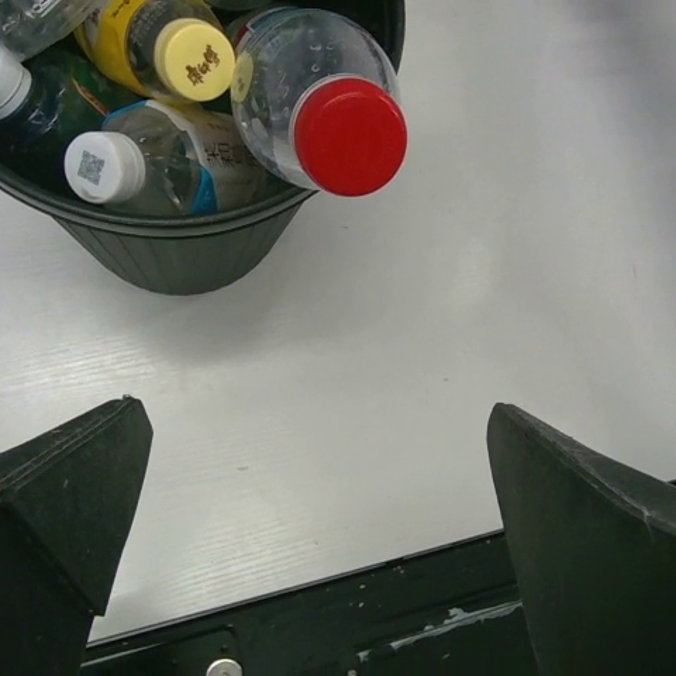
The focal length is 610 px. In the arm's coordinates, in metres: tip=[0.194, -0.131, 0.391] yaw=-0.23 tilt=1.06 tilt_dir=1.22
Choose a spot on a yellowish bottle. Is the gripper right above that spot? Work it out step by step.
Yellowish bottle: pixel (154, 42)
Spot straight below the gripper: (241, 432)
Error right in the picture: about -0.056 m
Error up in the picture: about 0.160 m
Picture right, in the arm's axes = (cos(yaw), sin(yaw)) = (cos(-0.23), sin(-0.23)) = (0.974, -0.228)
Picture up, in the arm's axes = (-sin(yaw), cos(yaw)) = (0.228, 0.974)
Move = error right * picture right + error up * picture up = -0.056 * (0.974, -0.228) + 0.160 * (0.228, 0.974) = (-0.018, 0.169) m
New position = tip + move = (0.194, -0.131) + (-0.018, 0.169) = (0.176, 0.038) m
Length of the move = sqrt((-0.018)^2 + 0.169^2) = 0.170 m
Lined up (within 0.02 m)? 0.170 >= 0.02, so no
